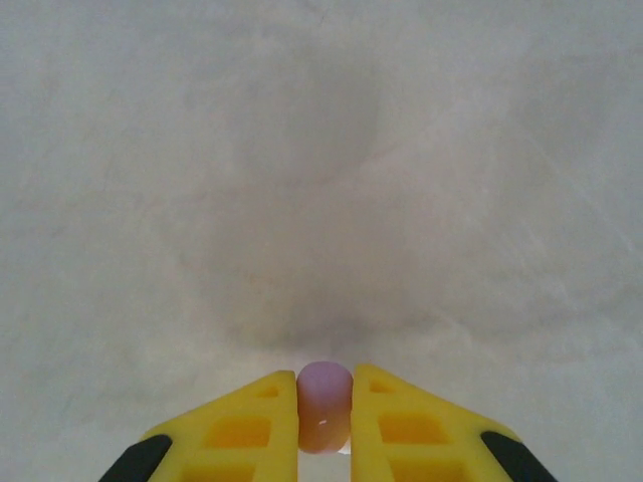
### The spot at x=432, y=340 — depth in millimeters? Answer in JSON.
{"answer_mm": 106}

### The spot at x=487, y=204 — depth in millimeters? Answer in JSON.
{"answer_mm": 94}

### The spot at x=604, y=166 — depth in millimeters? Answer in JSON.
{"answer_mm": 91}

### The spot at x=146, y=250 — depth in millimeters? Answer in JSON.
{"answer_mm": 96}

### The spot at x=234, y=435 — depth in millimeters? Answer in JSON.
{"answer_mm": 72}

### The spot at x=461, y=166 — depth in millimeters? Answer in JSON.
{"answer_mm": 91}

